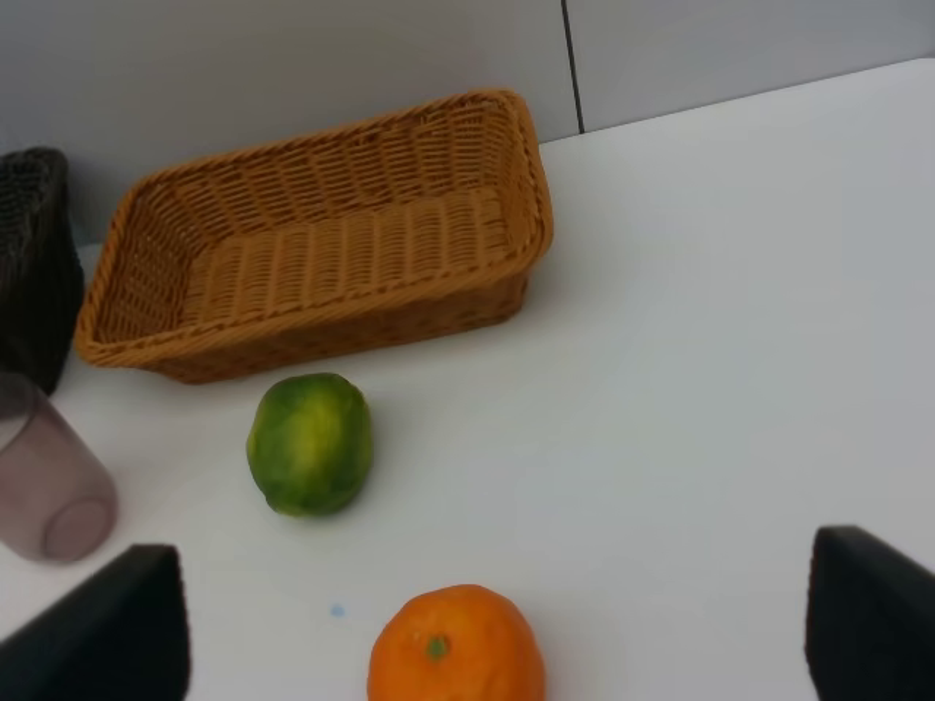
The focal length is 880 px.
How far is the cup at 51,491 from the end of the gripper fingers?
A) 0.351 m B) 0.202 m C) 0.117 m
A
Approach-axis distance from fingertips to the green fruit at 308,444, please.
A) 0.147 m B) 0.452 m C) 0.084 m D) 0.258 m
D
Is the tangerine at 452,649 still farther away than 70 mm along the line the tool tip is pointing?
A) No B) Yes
B
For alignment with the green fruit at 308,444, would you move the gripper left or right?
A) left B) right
A
